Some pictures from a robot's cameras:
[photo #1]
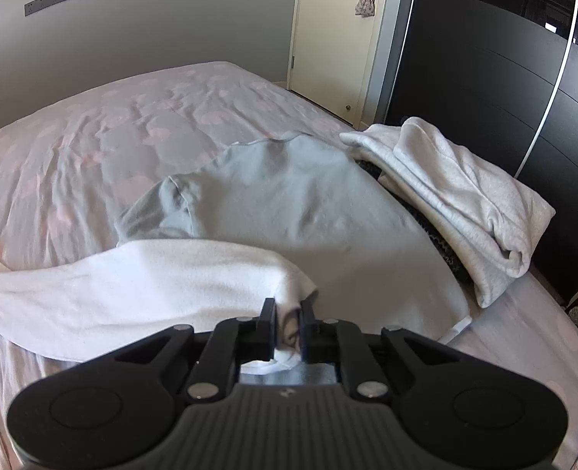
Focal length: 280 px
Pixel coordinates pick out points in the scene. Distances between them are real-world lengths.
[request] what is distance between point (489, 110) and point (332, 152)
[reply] approx. 1268 mm
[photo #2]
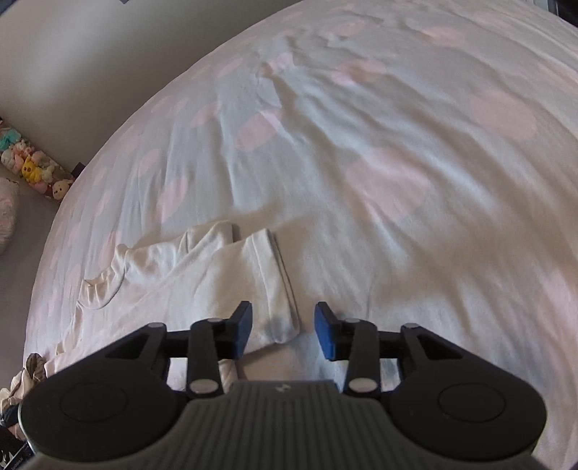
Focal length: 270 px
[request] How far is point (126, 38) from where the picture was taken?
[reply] approx. 1053 mm
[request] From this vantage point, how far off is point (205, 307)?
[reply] approx. 218 mm
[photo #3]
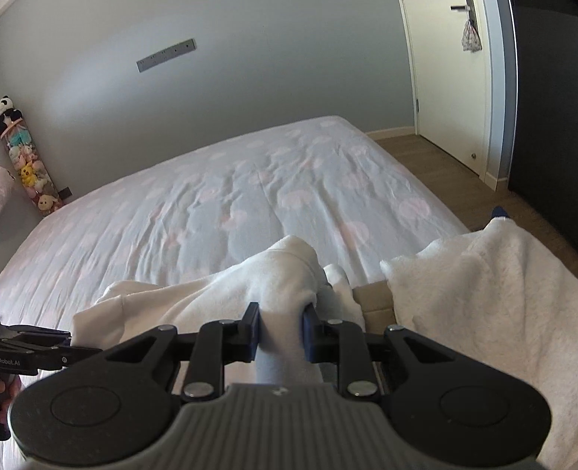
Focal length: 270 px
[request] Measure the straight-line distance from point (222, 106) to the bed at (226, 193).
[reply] approx. 1324 mm
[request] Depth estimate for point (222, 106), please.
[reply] approx. 1773 mm
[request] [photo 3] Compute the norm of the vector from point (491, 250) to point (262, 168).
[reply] approx. 693 mm
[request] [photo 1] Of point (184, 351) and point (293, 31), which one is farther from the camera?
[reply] point (293, 31)
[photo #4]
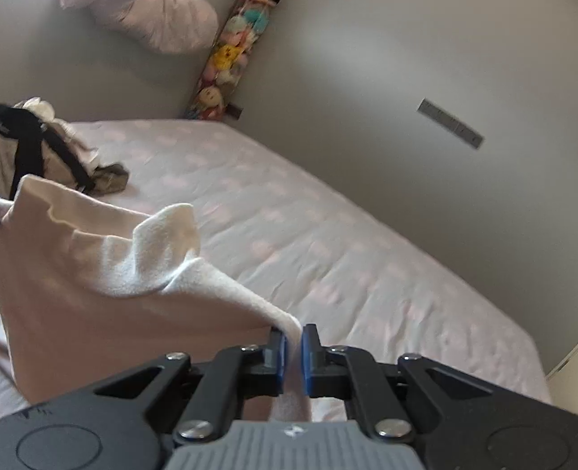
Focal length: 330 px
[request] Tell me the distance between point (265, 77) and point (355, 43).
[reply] approx. 674 mm
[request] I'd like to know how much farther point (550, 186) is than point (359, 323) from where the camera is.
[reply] approx. 874 mm
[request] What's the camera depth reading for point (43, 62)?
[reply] approx. 1139 mm
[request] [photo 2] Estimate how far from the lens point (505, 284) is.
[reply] approx. 127 mm
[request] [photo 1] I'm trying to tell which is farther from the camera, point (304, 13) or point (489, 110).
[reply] point (304, 13)
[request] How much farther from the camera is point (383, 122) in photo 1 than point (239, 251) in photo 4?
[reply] 921 mm
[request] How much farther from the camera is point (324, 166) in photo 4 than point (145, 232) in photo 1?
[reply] 1922 mm
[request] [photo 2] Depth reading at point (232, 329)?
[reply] approx. 96 mm
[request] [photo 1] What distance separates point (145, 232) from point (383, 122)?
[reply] approx. 1718 mm
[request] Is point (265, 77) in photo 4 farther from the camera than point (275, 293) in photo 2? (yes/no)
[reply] yes
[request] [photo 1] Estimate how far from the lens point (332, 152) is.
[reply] approx. 299 mm
